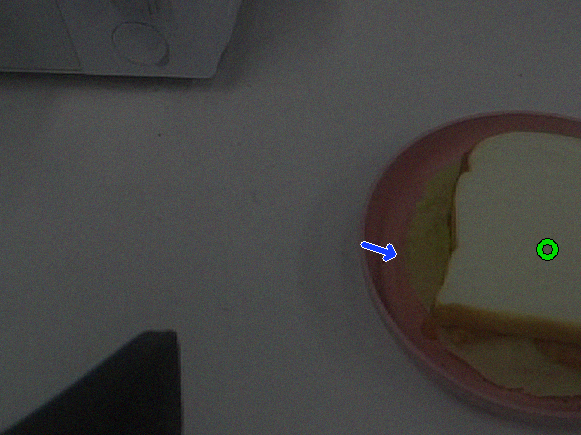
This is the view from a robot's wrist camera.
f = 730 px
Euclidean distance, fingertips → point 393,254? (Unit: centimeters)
The Euclidean distance from the gripper fingertips to point 393,254 is 29.5 centimeters.
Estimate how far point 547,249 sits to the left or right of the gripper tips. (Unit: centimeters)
The horizontal offset in the image from the tool tip to point 547,249 is 8.5 centimeters to the right.
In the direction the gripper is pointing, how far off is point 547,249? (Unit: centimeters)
In the pointing direction, the distance still to close between the jaws and point 547,249 is 23.7 centimeters.
